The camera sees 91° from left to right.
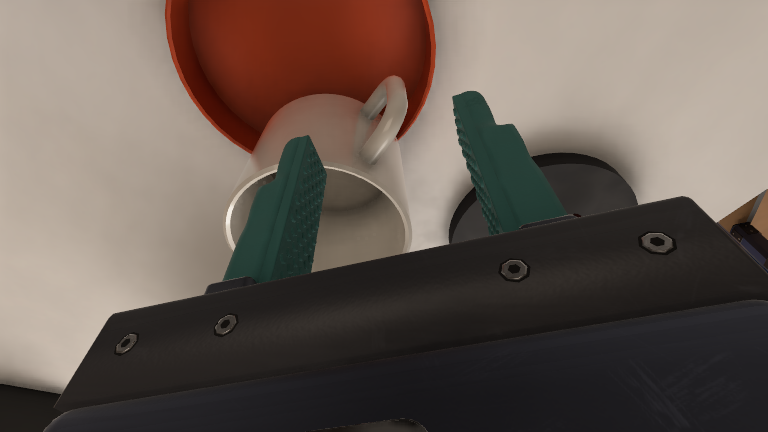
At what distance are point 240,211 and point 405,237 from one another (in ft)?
0.338

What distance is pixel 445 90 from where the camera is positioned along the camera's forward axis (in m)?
0.295

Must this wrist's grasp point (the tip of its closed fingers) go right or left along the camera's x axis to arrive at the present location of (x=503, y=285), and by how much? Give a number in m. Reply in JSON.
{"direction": "right", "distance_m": 0.018}

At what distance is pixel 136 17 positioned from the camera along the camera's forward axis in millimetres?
257

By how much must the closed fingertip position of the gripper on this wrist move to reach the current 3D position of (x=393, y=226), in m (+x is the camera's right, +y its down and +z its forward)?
(0.006, 0.038, 0.114)

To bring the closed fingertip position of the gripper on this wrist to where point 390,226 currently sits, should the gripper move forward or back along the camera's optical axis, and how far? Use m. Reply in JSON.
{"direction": "forward", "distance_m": 0.120}

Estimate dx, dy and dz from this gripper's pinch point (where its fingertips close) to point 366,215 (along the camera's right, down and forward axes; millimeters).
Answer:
(-15, 31, 156)

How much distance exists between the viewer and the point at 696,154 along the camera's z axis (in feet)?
1.109

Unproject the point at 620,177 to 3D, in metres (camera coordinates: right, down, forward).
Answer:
(0.207, -0.034, 0.331)

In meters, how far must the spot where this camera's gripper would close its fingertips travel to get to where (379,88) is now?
0.091

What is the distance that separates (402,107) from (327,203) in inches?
5.56

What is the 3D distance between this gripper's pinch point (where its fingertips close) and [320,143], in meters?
0.063

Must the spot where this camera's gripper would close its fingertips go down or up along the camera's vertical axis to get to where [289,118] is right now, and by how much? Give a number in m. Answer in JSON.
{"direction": "up", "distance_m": 0.029}

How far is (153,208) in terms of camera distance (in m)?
0.365

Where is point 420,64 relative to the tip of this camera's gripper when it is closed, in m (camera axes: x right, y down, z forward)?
(0.026, -0.080, 0.128)

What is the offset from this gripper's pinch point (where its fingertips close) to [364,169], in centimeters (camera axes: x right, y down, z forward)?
(-1.1, 0.7, 4.7)

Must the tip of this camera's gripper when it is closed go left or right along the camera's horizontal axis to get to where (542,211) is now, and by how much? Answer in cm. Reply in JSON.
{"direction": "right", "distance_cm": 3.5}

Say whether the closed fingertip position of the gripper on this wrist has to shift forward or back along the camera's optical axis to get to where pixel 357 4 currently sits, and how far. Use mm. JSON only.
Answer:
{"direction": "forward", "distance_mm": 101}

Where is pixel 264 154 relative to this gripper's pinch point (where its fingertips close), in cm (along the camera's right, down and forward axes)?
(-6.6, -0.3, 5.7)

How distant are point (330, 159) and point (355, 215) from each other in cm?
12.4
